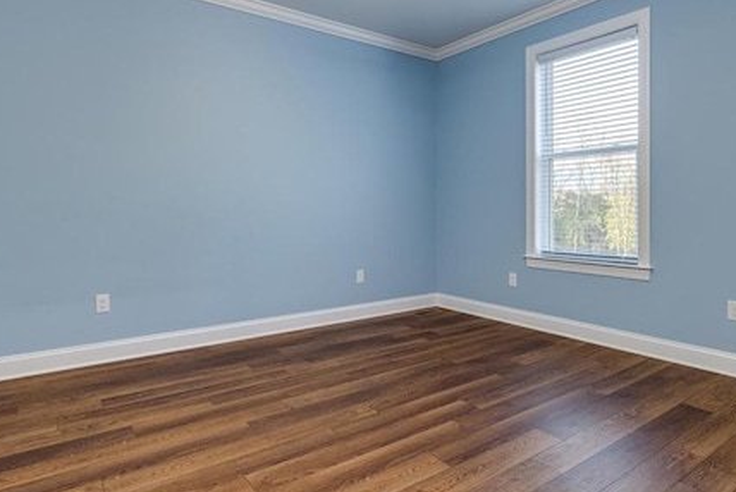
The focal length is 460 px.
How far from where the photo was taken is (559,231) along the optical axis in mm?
3639

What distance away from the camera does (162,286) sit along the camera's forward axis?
324 cm

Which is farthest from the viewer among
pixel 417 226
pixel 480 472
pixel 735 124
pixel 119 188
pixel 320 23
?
pixel 417 226

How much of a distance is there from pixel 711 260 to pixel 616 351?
32.8 inches

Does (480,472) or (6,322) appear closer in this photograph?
(480,472)

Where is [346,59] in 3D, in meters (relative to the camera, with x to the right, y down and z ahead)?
(-0.18, -1.64, 4.00)

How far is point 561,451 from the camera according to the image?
1.87 metres

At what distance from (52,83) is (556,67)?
3.50 meters

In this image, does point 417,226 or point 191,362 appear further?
point 417,226

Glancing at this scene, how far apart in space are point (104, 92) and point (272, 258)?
5.23 feet

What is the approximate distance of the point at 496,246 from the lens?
13.4ft

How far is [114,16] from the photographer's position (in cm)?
301

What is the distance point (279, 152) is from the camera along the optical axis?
12.1 feet

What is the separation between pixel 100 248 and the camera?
3.03m

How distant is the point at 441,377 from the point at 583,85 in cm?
240

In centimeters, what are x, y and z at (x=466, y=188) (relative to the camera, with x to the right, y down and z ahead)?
(95, -55, 435)

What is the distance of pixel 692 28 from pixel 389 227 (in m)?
2.70

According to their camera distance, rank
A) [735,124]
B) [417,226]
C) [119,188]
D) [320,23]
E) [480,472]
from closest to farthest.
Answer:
[480,472] < [735,124] < [119,188] < [320,23] < [417,226]

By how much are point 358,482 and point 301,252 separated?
2.34m

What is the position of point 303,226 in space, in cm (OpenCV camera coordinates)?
(-53, -17, 384)

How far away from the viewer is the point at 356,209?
13.6 feet

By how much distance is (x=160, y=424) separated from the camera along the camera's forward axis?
221 cm

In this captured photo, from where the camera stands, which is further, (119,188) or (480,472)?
(119,188)
